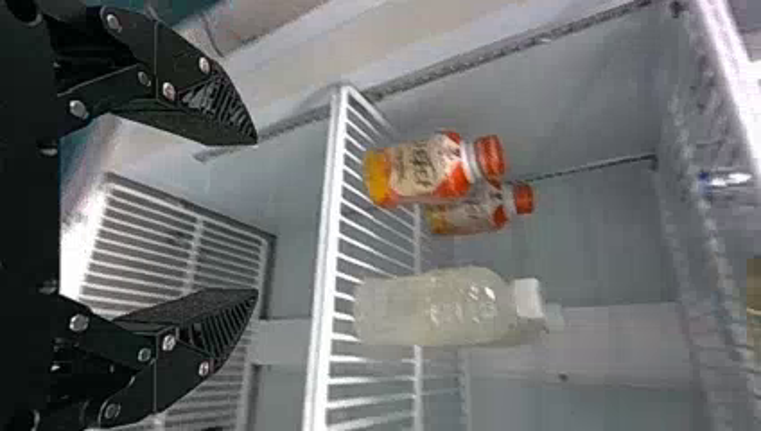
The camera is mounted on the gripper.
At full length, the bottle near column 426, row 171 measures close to 5.2 in.
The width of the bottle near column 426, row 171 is 2.4 in.
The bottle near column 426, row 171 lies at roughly 14.0 in from the camera.
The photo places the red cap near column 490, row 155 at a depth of 13.7 in.
